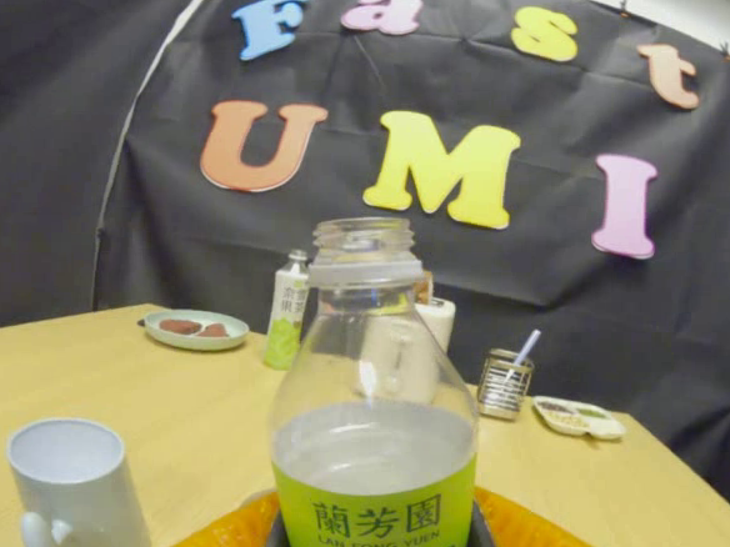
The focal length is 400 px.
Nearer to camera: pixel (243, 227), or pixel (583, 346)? pixel (583, 346)
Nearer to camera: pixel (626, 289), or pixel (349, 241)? pixel (349, 241)
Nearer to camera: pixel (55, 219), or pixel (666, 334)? pixel (666, 334)
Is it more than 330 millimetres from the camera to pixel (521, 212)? yes
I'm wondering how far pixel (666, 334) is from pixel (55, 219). approximately 1550 millimetres
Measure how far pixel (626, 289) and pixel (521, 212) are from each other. approximately 300 millimetres
